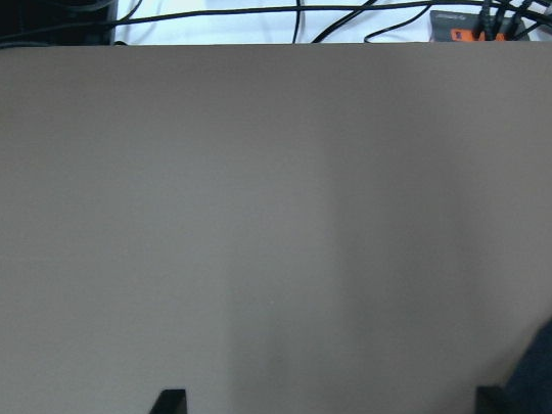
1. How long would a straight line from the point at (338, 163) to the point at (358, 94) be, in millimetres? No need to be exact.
approx. 62 millimetres
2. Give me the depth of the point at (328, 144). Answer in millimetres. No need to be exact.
approx. 337 millimetres
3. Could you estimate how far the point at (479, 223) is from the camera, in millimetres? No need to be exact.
approx. 315 millimetres
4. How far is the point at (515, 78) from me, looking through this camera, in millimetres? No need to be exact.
approx. 370 millimetres
